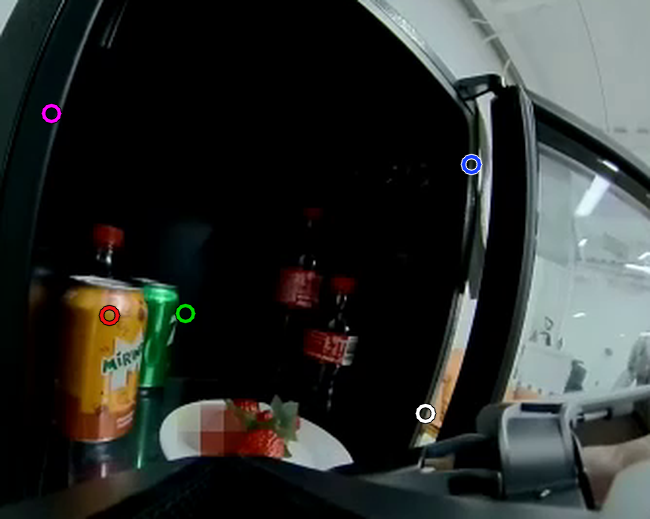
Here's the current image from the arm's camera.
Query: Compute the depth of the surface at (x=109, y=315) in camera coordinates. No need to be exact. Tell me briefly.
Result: 14 cm from the camera.
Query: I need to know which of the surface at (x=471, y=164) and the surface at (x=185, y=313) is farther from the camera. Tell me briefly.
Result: The surface at (x=185, y=313) is deeper.
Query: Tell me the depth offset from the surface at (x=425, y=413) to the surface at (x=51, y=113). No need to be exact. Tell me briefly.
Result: Just about -23 cm.
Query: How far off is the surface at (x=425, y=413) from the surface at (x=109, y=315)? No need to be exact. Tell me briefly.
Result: They're about 32 cm apart.
